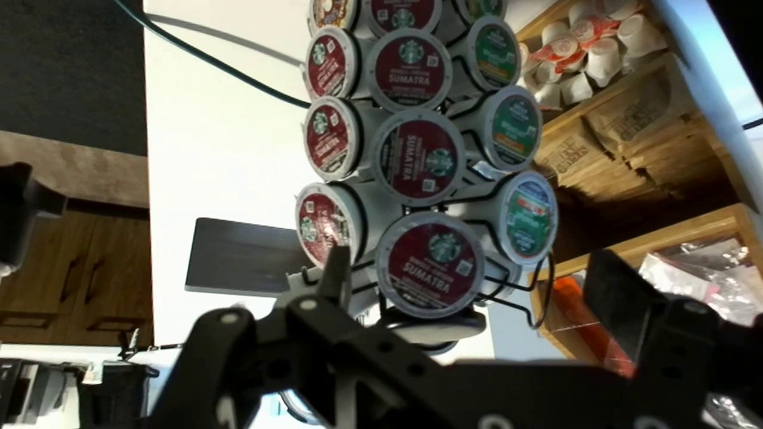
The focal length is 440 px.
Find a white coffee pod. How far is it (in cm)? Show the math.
Position in the image: (409, 66)
Opposite edges: (364, 72), (451, 66)
Size in the image = √((451 − 364)² + (72 − 66)²) = 87 px
Real size ≈ 5.0 cm
Distance = focal length × real size / size in the image = 440 × 5.0 / 87 = 25.3 cm
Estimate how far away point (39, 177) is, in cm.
223.7
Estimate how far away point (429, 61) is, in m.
0.248
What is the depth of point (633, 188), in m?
0.411
